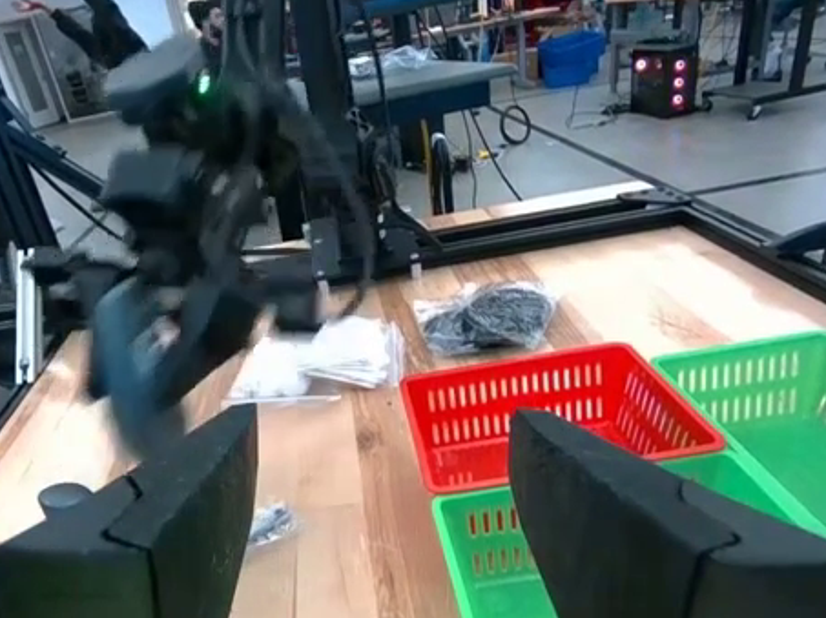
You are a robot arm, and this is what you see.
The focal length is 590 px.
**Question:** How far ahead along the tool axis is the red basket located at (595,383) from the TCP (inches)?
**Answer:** about 10.5 in

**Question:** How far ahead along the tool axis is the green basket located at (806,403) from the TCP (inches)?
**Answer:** about 9.3 in

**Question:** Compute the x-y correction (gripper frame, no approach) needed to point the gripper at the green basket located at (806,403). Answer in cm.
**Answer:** right 29.3 cm; down 12.2 cm

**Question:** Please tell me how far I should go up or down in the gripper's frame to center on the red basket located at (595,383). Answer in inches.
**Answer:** down 4.8 in

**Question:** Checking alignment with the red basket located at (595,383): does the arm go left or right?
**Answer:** right

